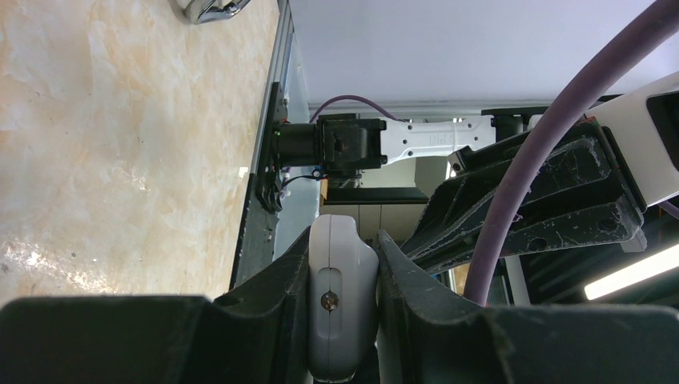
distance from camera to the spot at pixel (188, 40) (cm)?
Roughly 26.3 cm from the viewpoint.
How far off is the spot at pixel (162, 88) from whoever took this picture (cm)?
It's 22.8 cm away.
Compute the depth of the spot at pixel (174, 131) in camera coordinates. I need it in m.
Looks like 0.243 m.
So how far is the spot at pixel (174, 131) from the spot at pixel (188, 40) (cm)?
Straight line: 7.7 cm.
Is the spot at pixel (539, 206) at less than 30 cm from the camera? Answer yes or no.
Yes.
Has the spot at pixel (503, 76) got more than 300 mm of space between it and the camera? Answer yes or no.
Yes.
